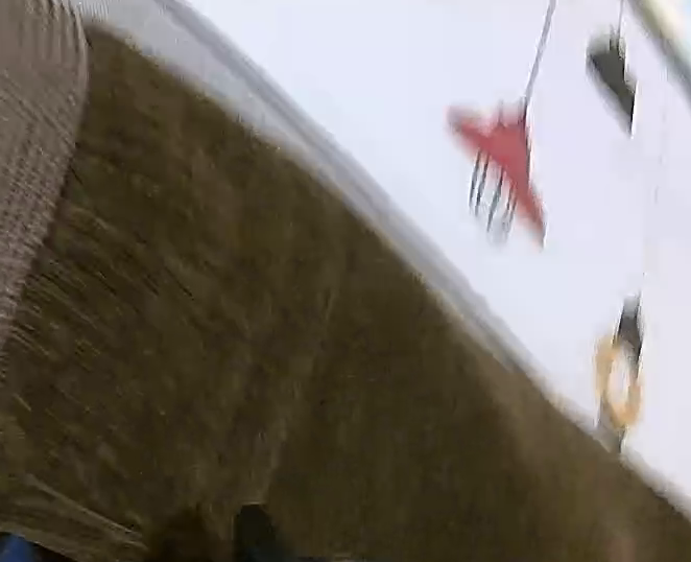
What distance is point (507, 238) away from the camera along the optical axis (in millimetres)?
369

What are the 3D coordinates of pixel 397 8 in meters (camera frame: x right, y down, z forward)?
(0.028, -0.123, 0.342)

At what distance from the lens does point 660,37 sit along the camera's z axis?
1.863ft

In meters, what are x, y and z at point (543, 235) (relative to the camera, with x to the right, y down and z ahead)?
(0.103, -0.024, 0.392)

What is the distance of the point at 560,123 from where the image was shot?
424 mm

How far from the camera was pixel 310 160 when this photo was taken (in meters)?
0.29

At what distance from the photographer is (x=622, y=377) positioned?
43.4 centimetres

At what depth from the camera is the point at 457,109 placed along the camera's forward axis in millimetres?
359

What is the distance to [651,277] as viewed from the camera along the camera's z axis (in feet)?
1.57

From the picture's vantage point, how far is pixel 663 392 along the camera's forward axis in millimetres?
472

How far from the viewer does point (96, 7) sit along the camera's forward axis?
0.24 m
